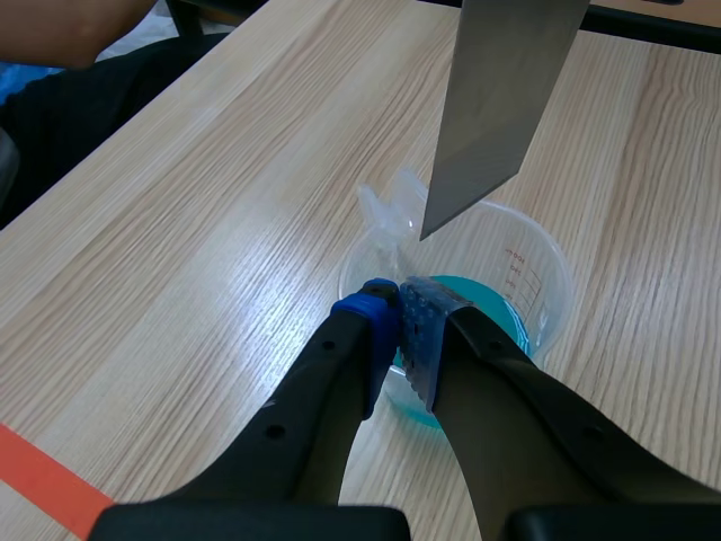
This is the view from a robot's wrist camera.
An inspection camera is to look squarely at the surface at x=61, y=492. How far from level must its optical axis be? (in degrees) 90
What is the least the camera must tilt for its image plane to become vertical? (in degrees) 56
